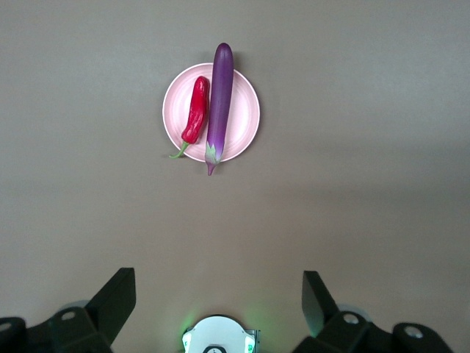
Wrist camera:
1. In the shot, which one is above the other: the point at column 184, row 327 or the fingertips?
the fingertips
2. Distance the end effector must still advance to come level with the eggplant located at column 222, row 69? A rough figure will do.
15 inches
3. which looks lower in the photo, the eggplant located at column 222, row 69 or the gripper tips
the gripper tips
